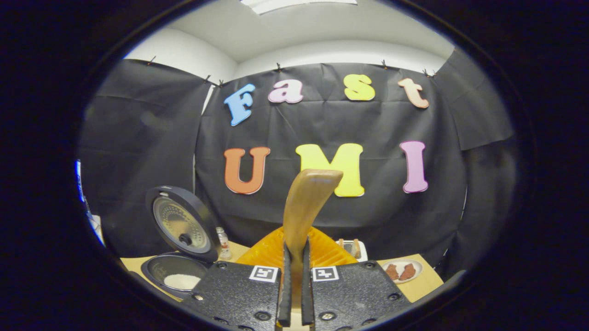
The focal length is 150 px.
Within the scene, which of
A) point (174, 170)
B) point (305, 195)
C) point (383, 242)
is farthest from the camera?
point (174, 170)

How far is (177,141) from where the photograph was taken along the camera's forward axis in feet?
2.474

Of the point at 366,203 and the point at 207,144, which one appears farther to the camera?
the point at 207,144

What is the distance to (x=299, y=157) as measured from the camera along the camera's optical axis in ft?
2.504

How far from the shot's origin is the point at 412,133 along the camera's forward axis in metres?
0.602

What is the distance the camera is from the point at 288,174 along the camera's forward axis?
760mm

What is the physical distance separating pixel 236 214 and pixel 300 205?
81.8cm

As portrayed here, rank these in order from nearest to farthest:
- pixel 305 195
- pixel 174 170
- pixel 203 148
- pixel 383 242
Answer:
pixel 305 195
pixel 383 242
pixel 174 170
pixel 203 148

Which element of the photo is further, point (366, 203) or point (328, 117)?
point (328, 117)

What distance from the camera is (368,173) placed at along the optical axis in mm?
661

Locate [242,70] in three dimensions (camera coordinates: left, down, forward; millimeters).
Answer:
(769, -1622, 1614)

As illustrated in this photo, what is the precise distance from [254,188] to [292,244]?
72.4 centimetres

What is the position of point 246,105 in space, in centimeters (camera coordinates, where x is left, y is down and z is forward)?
(32.2, -47.9, 87.9)

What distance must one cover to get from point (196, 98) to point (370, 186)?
135.9 centimetres

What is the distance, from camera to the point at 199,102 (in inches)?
34.55

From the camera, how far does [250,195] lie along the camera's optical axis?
2.558ft

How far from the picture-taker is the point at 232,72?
1.643 meters

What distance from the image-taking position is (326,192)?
0.087 m

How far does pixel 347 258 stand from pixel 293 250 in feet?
0.128

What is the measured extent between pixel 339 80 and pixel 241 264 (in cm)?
101.8

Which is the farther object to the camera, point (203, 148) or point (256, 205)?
point (203, 148)

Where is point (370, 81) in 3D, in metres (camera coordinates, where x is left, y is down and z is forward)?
(-0.482, -0.634, 0.701)

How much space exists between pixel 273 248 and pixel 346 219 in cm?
65.6
